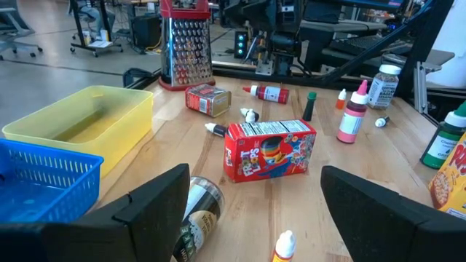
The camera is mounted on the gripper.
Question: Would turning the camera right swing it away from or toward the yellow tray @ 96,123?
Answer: away from

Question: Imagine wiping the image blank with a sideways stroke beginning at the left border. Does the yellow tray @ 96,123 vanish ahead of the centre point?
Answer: yes

